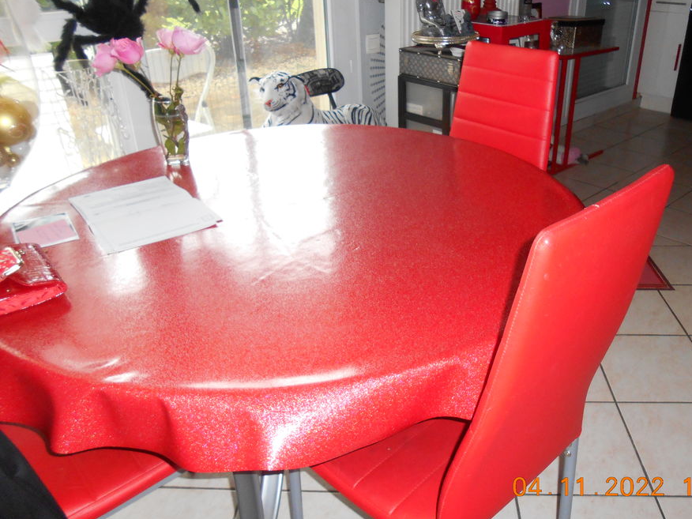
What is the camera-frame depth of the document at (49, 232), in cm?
109.9
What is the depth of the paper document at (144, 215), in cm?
123.0
